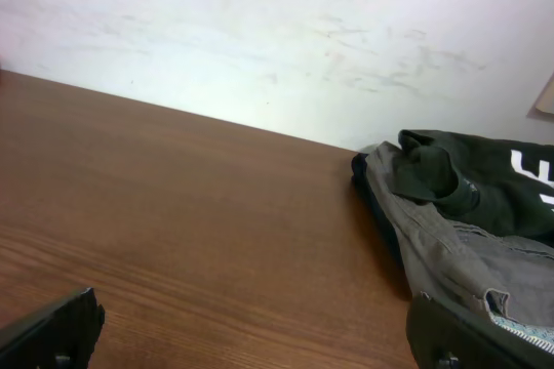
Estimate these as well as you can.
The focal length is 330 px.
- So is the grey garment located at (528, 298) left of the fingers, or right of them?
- Right.
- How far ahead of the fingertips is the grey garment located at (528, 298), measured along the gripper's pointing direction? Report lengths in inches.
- 6 inches.
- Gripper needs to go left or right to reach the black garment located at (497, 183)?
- Right.
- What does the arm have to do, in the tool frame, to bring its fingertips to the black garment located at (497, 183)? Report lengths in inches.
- Right: 11 inches / down: 3 inches / forward: 10 inches.
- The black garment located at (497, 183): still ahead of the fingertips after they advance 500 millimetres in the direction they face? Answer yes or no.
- No.
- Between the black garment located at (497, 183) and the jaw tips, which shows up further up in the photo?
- The black garment located at (497, 183).
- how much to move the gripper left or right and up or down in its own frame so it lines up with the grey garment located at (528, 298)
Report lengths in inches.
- Right: 10 inches / down: 6 inches.
